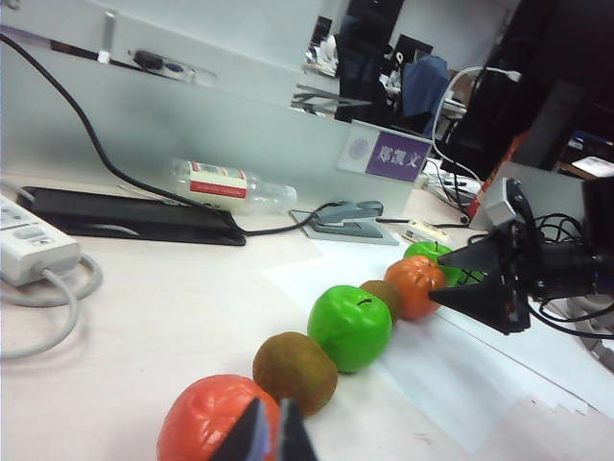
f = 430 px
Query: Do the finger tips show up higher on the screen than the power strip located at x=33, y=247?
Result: no
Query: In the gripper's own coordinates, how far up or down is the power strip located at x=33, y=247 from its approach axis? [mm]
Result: 115 millimeters down
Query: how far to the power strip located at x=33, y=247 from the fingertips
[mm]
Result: 367 millimeters
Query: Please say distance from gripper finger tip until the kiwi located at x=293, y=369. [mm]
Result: 254 millimeters
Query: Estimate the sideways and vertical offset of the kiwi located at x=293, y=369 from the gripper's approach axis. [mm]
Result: 10 millimeters left; 179 millimeters down
